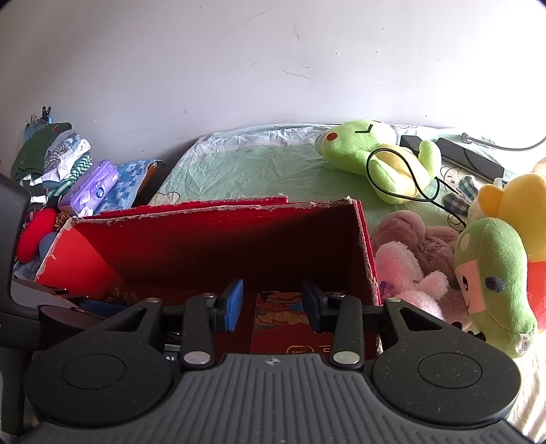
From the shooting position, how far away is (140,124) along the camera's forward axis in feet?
2.08

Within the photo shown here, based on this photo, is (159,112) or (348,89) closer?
(348,89)

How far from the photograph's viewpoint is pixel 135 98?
573 millimetres

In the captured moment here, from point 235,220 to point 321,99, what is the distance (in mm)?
449

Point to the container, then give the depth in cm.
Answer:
(205, 239), 22.3 cm

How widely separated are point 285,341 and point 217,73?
1.851 ft

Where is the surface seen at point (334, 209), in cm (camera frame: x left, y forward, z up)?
(-4.5, 18.4, 0.9)

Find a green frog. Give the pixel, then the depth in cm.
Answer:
(354, 149), 36.3 cm

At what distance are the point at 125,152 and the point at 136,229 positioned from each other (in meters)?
0.64

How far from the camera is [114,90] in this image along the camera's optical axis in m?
0.55

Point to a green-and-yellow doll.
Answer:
(495, 273)

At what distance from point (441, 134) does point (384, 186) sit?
335mm

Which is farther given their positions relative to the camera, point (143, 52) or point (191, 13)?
point (143, 52)

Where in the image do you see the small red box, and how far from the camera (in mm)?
(276, 318), 214 mm

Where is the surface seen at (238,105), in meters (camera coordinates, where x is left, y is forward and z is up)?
(0.085, 0.567, 0.280)

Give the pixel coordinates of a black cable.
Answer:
(403,178)

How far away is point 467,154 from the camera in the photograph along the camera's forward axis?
40.6 cm

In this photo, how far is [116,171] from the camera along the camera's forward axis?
55.4 cm

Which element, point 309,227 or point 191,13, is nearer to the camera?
point 309,227

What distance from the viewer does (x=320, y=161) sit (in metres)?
0.46

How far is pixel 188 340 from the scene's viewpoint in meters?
0.06

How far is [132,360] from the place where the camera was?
5.0cm

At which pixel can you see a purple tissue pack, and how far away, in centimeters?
(92,186), 48.6 centimeters
